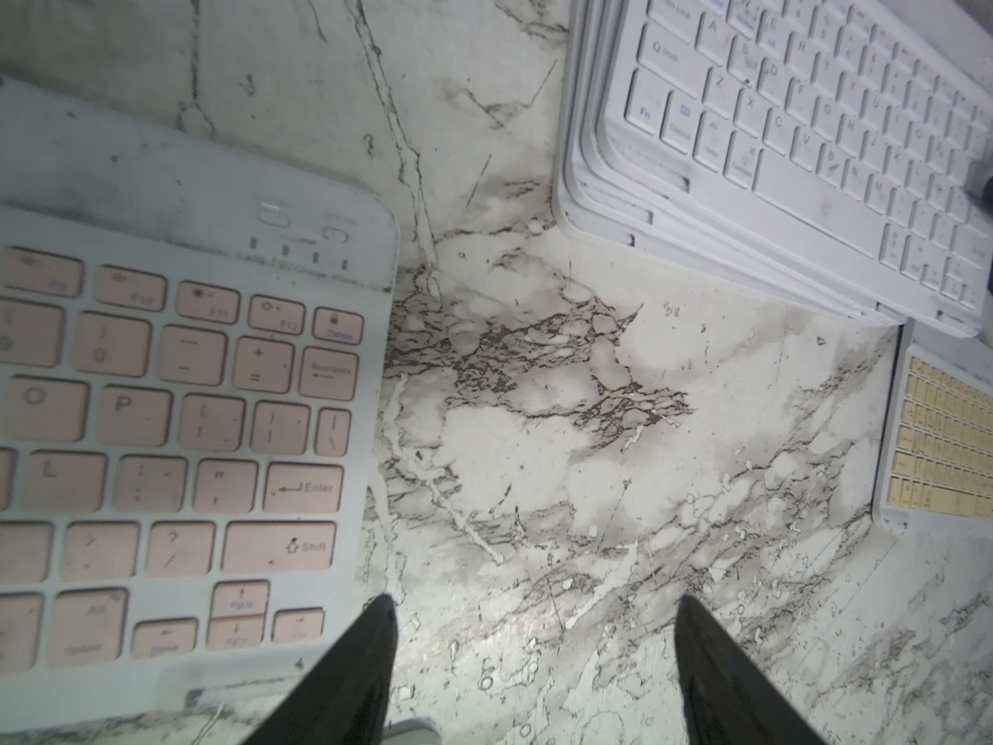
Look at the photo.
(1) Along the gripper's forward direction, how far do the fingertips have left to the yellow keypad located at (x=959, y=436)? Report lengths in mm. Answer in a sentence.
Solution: Measured along the approach axis, the fingertips are short of the yellow keypad located at (x=959, y=436) by 218 mm.
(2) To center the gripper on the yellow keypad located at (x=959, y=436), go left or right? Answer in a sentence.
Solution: In this image, the yellow keypad located at (x=959, y=436) sits on the gripper's right.
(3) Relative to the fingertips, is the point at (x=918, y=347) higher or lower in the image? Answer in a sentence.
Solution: In the image, the point at (x=918, y=347) appears higher than the fingertips.
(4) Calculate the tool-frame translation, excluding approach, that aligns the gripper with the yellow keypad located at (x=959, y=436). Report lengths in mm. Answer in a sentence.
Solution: Aligning the claw with the yellow keypad located at (x=959, y=436) in the end effector's frame takes 355 mm to the right and 104 mm down.
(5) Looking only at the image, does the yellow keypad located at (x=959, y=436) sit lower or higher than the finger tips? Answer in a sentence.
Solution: In the image, the yellow keypad located at (x=959, y=436) appears higher than the finger tips.
